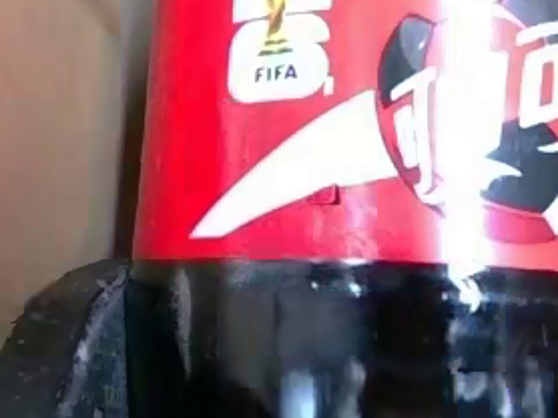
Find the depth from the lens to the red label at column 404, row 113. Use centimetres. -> I'd estimate 6.7 cm.
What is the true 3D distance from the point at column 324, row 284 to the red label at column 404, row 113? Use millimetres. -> Somewhere around 16 mm.
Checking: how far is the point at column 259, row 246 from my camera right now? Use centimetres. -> 7.0 cm, roughly.
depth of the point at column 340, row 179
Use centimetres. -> Roughly 6.8 cm.
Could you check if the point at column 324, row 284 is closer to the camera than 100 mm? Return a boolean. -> true
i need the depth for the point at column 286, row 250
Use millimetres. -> 69 mm from the camera.
